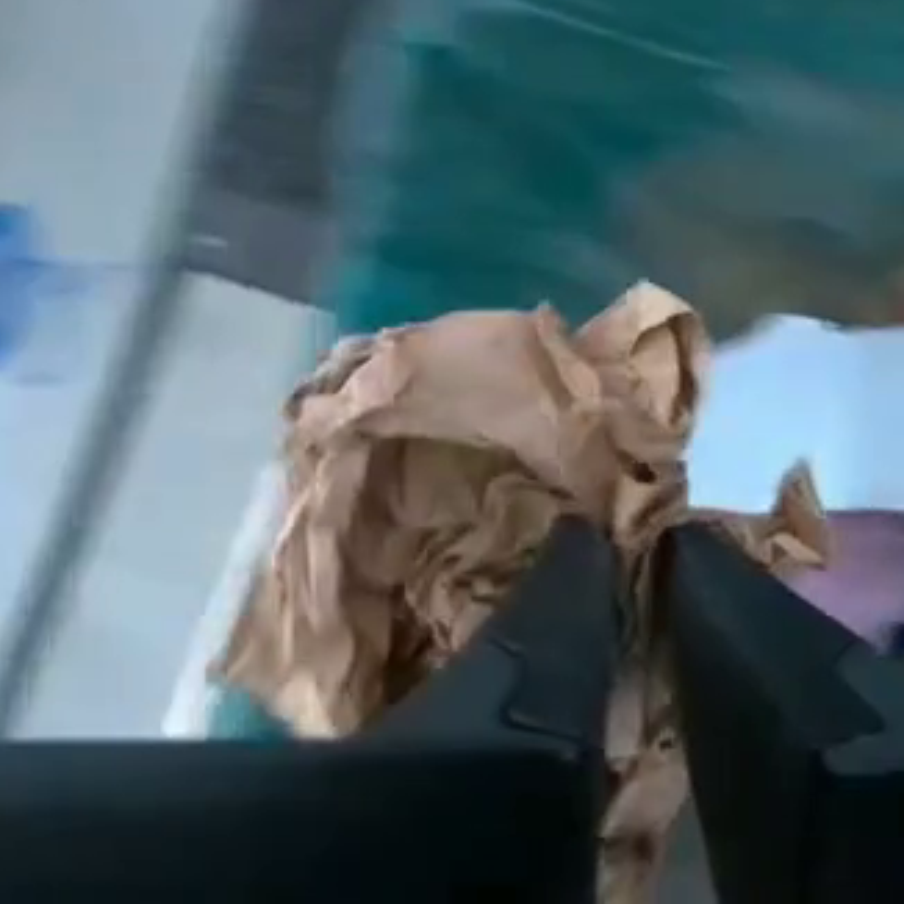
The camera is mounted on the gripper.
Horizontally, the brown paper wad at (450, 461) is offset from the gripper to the left.
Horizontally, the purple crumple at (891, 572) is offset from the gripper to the right.
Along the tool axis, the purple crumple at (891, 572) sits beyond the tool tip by 10cm.
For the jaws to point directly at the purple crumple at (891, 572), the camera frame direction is down.
